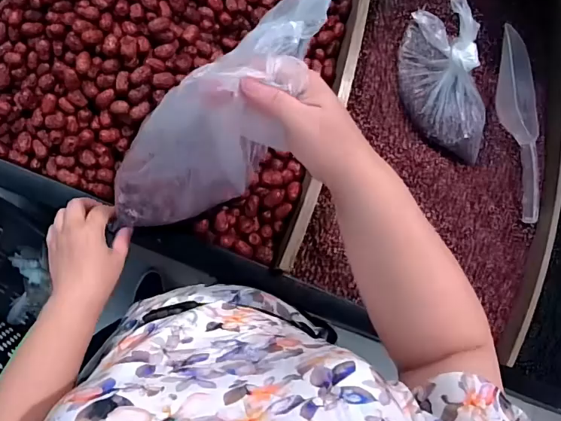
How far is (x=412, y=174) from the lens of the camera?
24.44 inches

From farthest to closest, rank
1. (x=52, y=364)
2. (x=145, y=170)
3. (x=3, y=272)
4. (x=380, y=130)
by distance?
(x=3, y=272) > (x=380, y=130) > (x=145, y=170) > (x=52, y=364)

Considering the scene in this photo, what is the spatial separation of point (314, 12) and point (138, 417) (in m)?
0.30

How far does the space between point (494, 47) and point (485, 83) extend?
0.07 meters

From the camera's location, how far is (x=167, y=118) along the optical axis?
37.3 cm

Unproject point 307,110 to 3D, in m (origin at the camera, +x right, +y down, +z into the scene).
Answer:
(0.021, -0.068, 0.317)

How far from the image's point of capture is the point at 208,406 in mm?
277

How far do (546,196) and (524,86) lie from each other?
17.2 cm

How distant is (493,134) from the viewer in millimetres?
675

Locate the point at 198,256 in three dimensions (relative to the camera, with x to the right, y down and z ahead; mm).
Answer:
(-99, 55, 553)

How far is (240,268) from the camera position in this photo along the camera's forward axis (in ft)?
1.83

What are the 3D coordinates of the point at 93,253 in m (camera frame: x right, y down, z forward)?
(-0.186, 0.044, 0.435)

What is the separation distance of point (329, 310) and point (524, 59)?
51.5cm

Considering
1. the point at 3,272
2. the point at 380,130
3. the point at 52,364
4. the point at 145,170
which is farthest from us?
the point at 3,272

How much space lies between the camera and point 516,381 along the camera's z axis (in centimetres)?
65.2

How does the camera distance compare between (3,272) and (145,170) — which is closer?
(145,170)

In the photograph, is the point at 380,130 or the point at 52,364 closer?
the point at 52,364

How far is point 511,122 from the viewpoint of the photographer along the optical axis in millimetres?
647

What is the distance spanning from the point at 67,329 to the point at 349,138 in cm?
31.3

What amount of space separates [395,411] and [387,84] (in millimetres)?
465

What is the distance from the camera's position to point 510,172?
0.67m

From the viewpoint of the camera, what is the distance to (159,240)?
533mm
